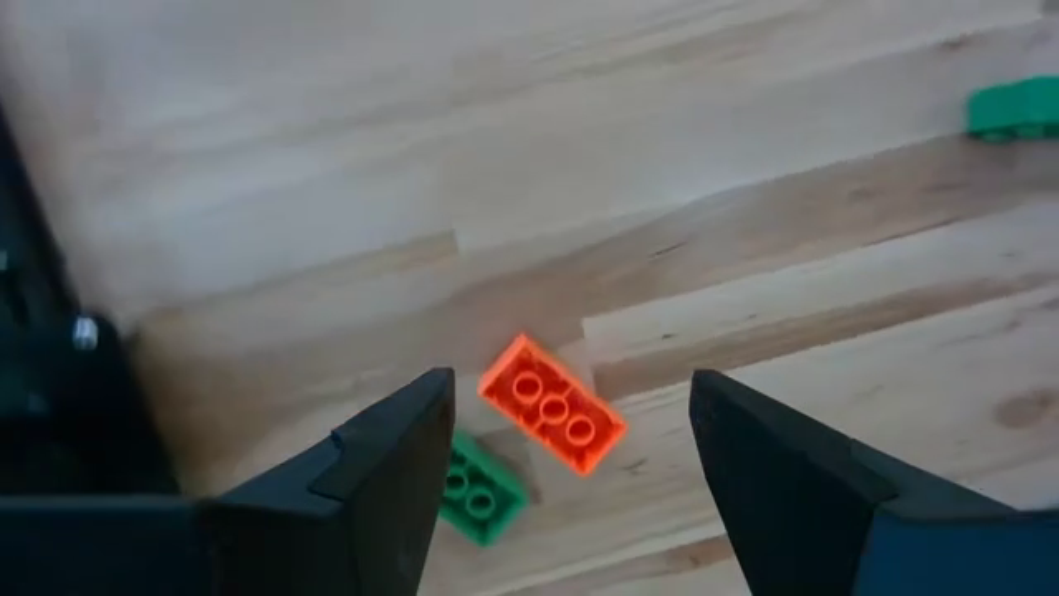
If a scanner read this picture from top to bottom, which of the small green studded plastic brick at (483, 499) or the block at (531, 388) would get scanned last?
the small green studded plastic brick
Compared with the small green studded plastic brick at (483, 499), does the block at (531, 388) have more room between it and the photo's top edge?
no
